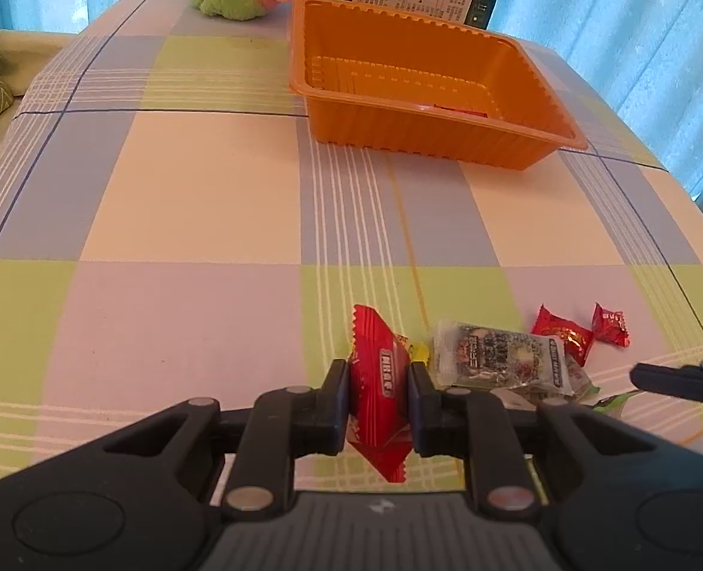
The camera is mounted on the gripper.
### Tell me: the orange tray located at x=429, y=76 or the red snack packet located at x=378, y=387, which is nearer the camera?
the red snack packet

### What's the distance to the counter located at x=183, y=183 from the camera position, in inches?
roughly 11.9 in

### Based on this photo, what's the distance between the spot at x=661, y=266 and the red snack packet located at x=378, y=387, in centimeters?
roughly 38.2 cm

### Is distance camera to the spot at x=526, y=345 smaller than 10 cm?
nope

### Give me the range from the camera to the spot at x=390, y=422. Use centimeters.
roughly 13.3 cm

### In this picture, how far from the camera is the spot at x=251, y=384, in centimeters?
roughly 22.7 cm

